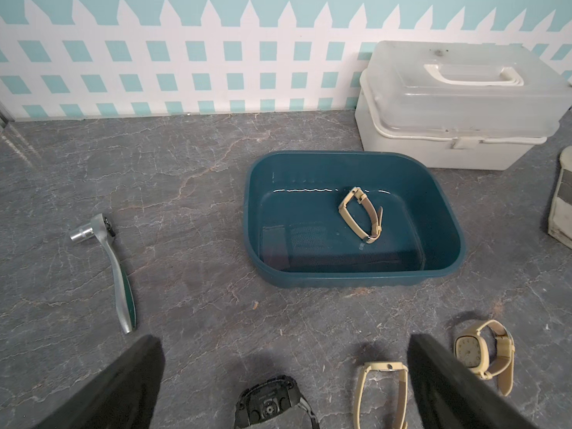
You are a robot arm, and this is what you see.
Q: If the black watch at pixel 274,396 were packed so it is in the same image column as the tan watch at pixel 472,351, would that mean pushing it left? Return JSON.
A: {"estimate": "no"}
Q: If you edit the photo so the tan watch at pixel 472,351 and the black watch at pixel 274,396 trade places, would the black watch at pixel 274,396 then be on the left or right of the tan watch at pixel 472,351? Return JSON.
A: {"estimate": "right"}
